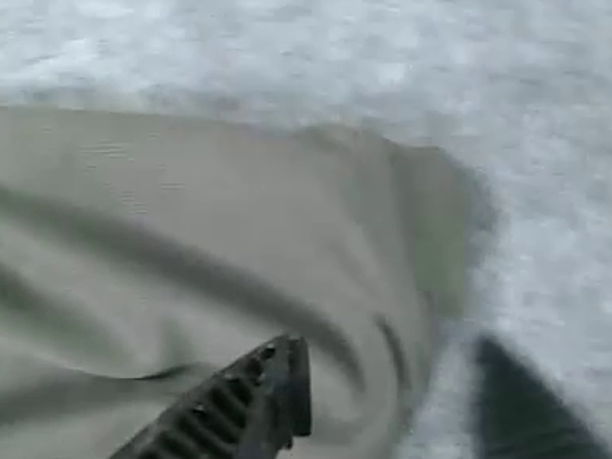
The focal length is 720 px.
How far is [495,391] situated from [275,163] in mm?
98

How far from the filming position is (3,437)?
0.652ft

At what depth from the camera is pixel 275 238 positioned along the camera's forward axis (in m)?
0.20

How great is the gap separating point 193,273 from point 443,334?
0.07 meters

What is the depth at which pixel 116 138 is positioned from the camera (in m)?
0.19

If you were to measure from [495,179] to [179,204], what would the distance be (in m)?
0.09

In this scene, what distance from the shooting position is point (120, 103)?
0.21m

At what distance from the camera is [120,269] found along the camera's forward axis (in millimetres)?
195

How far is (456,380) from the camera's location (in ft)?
0.69

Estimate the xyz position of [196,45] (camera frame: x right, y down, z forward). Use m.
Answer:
(-0.031, -0.052, 0.208)

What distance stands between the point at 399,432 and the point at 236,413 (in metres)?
0.11

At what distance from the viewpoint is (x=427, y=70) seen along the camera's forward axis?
0.20m

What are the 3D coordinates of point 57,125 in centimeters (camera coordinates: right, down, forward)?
(-6.4, -2.7, 19.3)

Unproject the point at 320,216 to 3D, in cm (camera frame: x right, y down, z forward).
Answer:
(0.4, -0.4, 19.4)

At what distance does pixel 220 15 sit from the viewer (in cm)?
20.7

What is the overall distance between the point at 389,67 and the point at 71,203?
3.73 inches

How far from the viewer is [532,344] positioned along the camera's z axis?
20.7 centimetres

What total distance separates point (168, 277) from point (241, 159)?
37 millimetres
